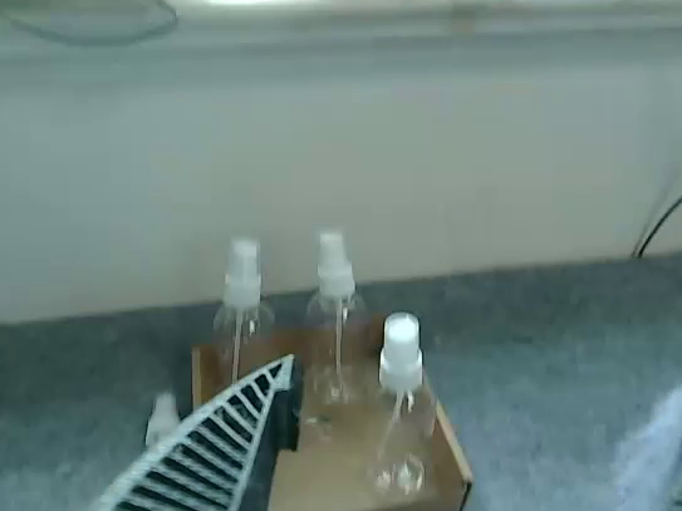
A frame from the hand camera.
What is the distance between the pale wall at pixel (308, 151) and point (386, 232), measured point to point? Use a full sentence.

The estimated distance from point (386, 232) to the pale wall at pixel (308, 151) is 10.7 cm.

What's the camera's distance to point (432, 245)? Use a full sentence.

Point (432, 245) sits 52.3 cm from the camera.

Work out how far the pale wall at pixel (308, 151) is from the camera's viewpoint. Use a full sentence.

The range from the camera to the pale wall at pixel (308, 151) is 45.0 cm.

